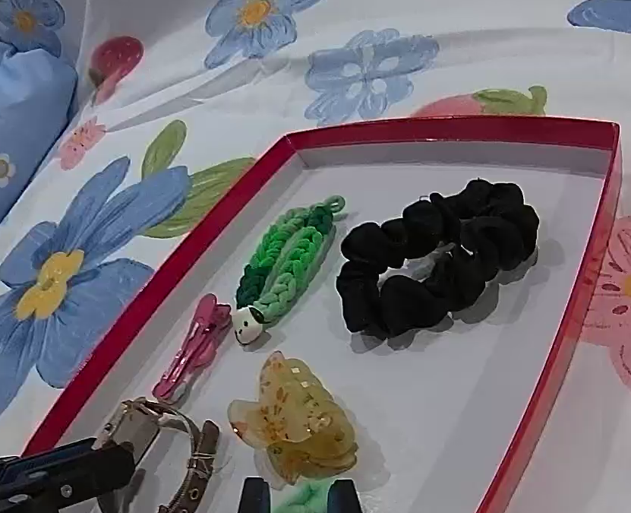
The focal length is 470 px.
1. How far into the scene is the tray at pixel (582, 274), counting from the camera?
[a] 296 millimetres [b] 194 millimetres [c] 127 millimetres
c
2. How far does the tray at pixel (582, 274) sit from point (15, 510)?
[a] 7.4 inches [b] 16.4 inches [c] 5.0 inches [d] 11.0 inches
a
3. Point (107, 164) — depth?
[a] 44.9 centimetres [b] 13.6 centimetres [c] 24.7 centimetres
a
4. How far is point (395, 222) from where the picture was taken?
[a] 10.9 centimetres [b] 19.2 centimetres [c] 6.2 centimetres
b
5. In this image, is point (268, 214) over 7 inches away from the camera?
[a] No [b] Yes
b
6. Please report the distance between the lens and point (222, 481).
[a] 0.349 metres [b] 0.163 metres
b
